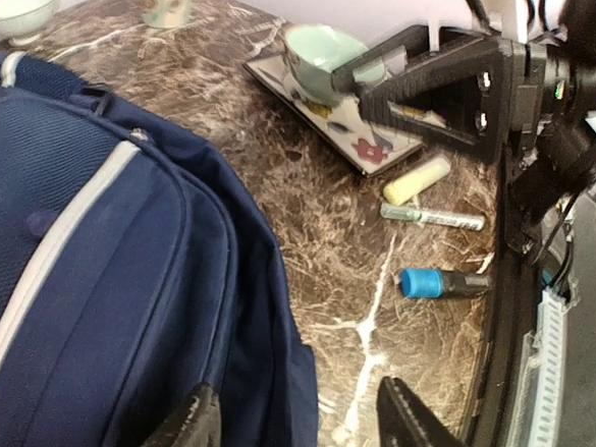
Hooking the bag at 131,281 and towing it leftward across the picture would take it which way, away from the centre or toward the centre?
=> Away from the centre
Suppose a toy car drives from the bag at 131,281 straight to the photo's left side. Does it have to cross the middle of the photo?
=> No
